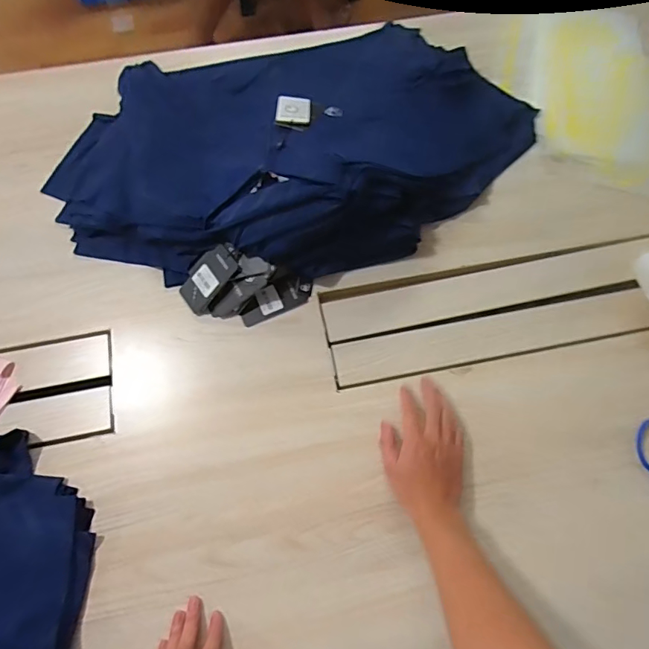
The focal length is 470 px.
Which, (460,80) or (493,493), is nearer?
(493,493)

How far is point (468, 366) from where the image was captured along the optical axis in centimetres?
64.9

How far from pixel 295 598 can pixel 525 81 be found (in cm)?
88.0

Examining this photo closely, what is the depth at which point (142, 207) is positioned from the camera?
68.4 cm

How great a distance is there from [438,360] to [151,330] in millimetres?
406

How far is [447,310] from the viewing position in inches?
26.23

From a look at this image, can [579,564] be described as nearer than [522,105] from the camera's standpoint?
Yes

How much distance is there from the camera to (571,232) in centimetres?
68.8

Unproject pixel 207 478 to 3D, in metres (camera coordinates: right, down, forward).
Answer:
(-0.150, 0.197, 0.595)

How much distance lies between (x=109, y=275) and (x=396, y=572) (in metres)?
0.557

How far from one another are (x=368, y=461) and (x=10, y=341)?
1.715 feet

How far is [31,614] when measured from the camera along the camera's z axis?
514 mm

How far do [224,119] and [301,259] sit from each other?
27.0 cm

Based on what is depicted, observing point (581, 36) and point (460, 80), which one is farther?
point (581, 36)

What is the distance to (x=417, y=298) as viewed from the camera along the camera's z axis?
67.8 centimetres

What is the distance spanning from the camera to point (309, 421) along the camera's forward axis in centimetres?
61.3

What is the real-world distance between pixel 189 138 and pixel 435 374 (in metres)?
0.504

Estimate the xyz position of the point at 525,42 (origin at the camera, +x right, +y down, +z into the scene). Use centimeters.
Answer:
(35.8, -50.5, 83.3)

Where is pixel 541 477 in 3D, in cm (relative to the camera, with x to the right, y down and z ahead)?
(28.0, 19.8, 60.2)

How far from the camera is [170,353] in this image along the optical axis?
64.9cm

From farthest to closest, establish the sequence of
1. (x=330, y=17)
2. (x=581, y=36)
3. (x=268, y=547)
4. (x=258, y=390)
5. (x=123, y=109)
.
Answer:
1. (x=330, y=17)
2. (x=581, y=36)
3. (x=123, y=109)
4. (x=258, y=390)
5. (x=268, y=547)

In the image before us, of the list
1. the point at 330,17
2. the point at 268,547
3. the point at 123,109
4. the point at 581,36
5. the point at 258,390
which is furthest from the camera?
the point at 330,17

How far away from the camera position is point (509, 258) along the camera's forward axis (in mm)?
690
